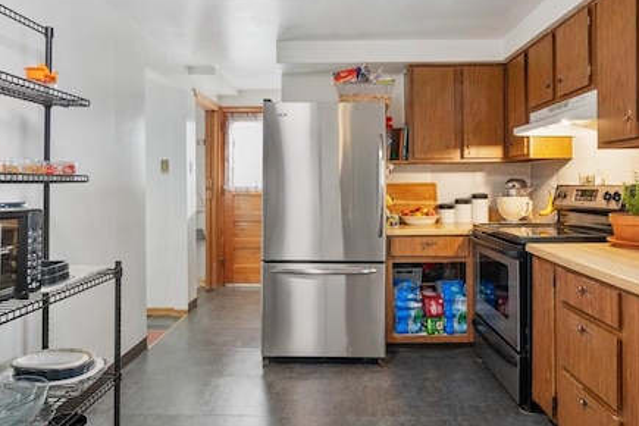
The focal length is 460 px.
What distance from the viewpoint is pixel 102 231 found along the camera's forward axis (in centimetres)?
278

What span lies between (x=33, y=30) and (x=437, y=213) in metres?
2.80

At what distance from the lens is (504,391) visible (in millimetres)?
2618

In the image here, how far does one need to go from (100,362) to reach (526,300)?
2.00 meters

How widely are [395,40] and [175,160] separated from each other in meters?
2.25

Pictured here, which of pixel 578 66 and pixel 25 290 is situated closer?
pixel 25 290

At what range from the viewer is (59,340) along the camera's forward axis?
246cm

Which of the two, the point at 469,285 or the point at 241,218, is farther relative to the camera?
the point at 241,218

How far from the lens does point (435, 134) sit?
3.45 meters

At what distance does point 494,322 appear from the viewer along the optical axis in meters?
2.78

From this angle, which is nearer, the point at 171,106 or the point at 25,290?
the point at 25,290

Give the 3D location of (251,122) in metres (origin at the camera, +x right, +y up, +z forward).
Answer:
(-0.78, 1.07, 5.42)

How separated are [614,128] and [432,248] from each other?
4.68 ft

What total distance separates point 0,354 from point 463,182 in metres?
3.16

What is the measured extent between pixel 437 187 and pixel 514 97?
0.93 m

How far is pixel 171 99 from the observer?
428cm

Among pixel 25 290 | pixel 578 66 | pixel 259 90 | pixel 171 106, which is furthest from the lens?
pixel 259 90

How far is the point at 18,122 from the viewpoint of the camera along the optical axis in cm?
206

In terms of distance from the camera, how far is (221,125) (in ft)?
17.4

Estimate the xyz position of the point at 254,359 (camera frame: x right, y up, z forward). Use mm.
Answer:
(-435, -992, 3245)

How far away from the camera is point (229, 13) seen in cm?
296

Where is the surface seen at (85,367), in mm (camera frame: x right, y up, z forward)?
(-919, -608, 1912)

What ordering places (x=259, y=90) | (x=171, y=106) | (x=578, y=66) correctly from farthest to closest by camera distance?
(x=259, y=90), (x=171, y=106), (x=578, y=66)
